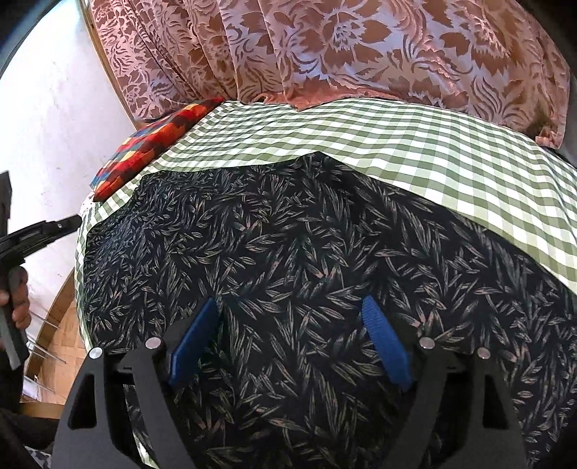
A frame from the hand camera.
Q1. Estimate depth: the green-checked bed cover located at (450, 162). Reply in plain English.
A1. I'd say 164 millimeters.

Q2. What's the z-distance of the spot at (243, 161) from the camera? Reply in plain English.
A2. 260 millimeters, roughly.

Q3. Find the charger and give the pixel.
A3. This image doesn't seem to have a charger in it.

